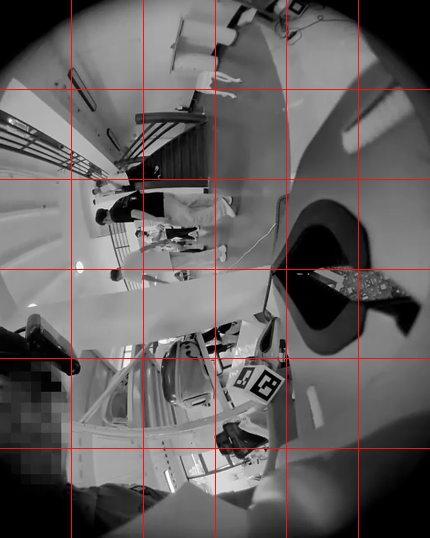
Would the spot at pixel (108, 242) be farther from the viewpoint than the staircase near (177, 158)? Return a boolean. True
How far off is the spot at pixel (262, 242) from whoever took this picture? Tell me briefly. Roughly 3.7 ft from the viewpoint.
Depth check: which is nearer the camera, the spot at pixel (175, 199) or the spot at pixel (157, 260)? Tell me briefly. The nearer one is the spot at pixel (175, 199).
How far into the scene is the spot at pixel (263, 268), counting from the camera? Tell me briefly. About 3.3 ft from the camera.
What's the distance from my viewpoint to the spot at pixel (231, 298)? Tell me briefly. 2.3 ft from the camera.
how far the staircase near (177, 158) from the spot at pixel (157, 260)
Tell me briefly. That's roughly 6.4 ft.
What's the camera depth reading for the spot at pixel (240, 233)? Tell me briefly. Around 4.7 ft.
